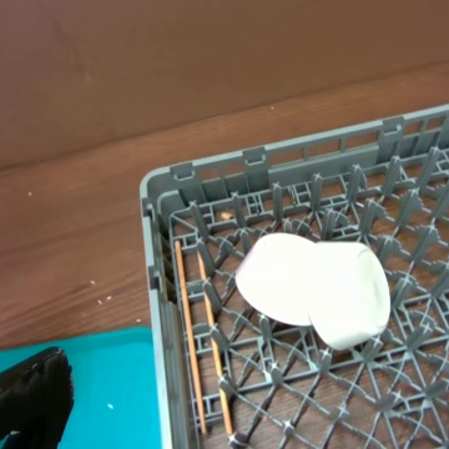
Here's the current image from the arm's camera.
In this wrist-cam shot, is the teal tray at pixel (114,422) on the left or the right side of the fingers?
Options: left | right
left
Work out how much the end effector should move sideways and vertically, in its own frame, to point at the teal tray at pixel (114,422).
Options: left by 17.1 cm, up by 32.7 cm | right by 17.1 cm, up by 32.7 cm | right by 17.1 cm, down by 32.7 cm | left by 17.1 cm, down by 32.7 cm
left by 17.1 cm, down by 32.7 cm
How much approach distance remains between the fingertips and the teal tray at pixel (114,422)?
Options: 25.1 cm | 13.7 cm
25.1 cm
